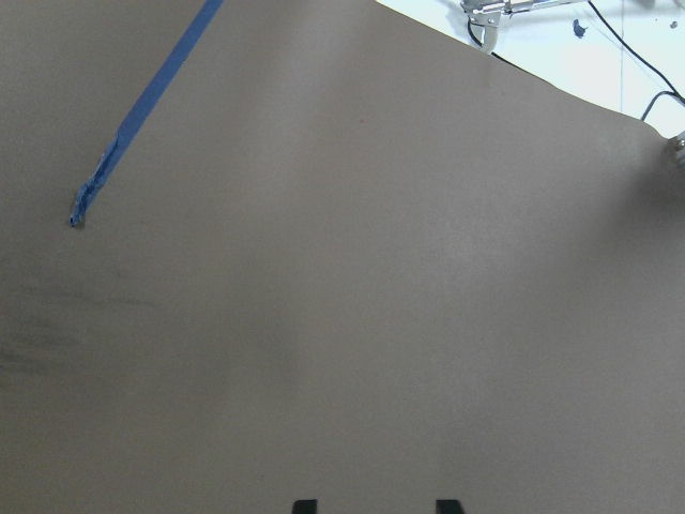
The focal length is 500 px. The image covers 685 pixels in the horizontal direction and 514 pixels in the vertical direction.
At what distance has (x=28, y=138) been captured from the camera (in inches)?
10.25

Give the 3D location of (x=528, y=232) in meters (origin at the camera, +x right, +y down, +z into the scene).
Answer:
(0.123, -0.018, 0.330)

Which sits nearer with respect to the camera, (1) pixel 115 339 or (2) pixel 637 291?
(1) pixel 115 339

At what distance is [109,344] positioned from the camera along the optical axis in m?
0.232

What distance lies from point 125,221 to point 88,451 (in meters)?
0.112

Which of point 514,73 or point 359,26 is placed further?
point 514,73

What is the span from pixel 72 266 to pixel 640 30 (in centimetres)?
76.1

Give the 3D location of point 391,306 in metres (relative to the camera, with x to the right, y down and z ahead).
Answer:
(0.027, 0.026, 0.279)

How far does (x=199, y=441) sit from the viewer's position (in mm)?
226

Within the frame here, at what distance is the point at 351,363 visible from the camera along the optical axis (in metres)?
0.259

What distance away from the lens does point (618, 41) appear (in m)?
0.649

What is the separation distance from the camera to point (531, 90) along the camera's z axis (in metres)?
0.390

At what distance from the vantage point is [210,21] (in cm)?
32.7

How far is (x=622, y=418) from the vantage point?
11.29 inches

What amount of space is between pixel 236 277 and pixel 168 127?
9.9 cm

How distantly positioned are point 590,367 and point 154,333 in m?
0.247

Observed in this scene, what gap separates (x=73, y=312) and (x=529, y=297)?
0.830ft

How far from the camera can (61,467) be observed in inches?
8.18

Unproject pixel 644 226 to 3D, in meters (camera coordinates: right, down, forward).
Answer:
(0.221, -0.025, 0.364)

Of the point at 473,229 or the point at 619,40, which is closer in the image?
the point at 473,229

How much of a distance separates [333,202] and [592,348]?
181 mm

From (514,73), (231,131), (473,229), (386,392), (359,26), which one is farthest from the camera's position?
(514,73)

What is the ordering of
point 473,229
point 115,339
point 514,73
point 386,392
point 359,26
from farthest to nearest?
1. point 514,73
2. point 359,26
3. point 473,229
4. point 386,392
5. point 115,339
